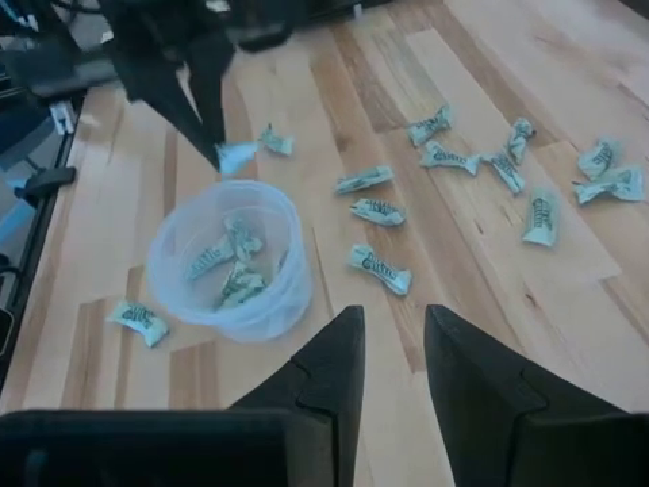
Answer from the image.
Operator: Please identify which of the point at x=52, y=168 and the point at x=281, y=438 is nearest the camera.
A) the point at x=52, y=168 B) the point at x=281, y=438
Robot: B
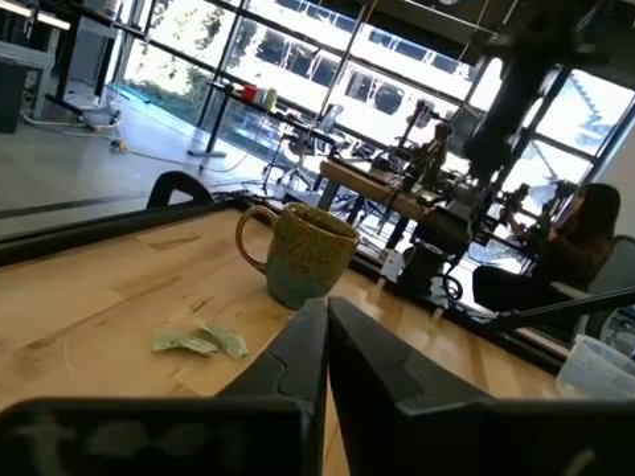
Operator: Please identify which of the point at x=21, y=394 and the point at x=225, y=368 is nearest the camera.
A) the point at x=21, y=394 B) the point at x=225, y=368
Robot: A
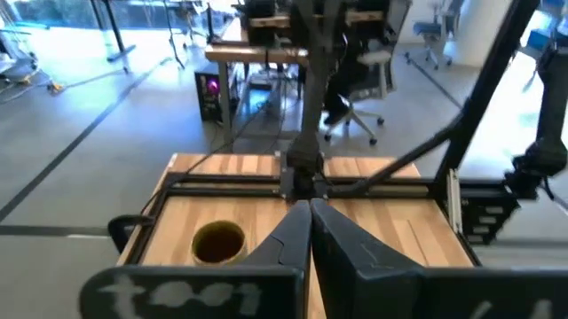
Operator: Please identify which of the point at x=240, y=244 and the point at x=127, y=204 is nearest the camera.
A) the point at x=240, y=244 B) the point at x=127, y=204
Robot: A
